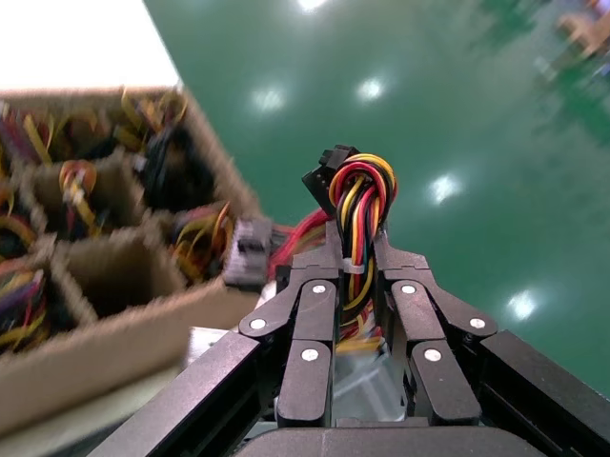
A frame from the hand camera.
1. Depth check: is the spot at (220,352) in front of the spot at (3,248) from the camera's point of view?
yep
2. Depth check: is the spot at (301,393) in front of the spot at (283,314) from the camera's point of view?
yep
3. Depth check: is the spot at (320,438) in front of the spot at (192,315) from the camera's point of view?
yep
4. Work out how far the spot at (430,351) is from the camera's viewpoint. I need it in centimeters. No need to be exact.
about 9 centimeters
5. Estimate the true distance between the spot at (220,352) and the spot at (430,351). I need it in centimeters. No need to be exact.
about 5 centimeters
